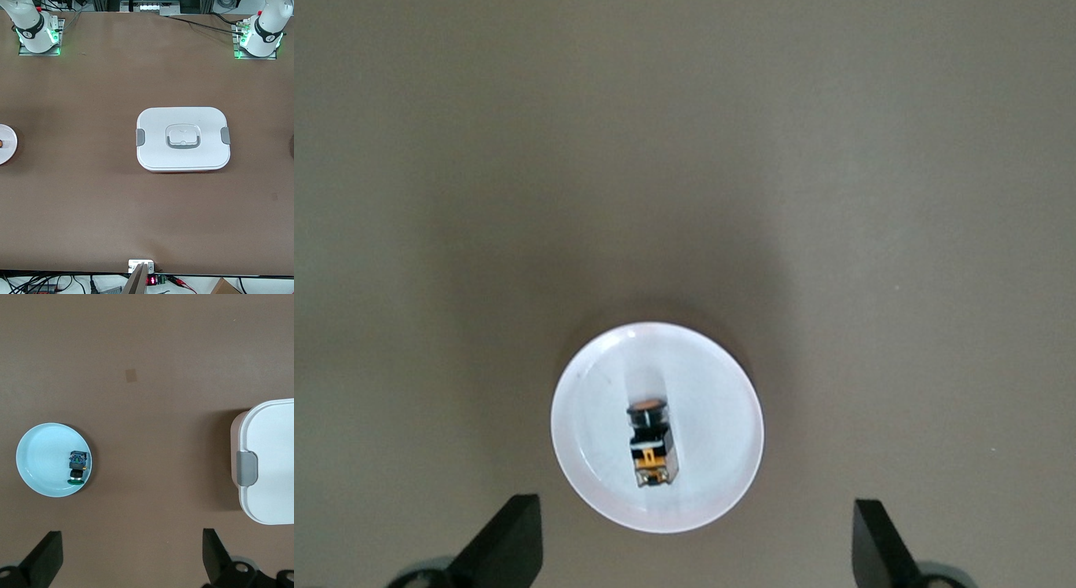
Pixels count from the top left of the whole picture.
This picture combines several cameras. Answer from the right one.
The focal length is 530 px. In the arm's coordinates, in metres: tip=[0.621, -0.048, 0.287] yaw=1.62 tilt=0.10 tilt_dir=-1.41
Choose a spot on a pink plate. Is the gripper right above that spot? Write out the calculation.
Pink plate: at (590, 440)
Spot straight below the gripper: (754, 343)
Error right in the image ≈ -0.148 m
Error up in the image ≈ -0.087 m
Image right, in the arm's axes = (cos(yaw), sin(yaw)) = (cos(1.62), sin(1.62)) = (-0.049, 0.999)
Image up, in the arm's axes = (-sin(yaw), cos(yaw)) = (-0.999, -0.049)
Move = error right × image right + error up × image up = -0.148 × (-0.049, 0.999) + (-0.087) × (-0.999, -0.049) = (0.094, -0.144) m
New position = tip + move = (0.621, -0.048) + (0.094, -0.144) = (0.715, -0.192) m
Length of the move = √(0.094² + (-0.144)²) = 0.172 m
Lined up (within 0.02 m)? 0.172 ≥ 0.02, so no
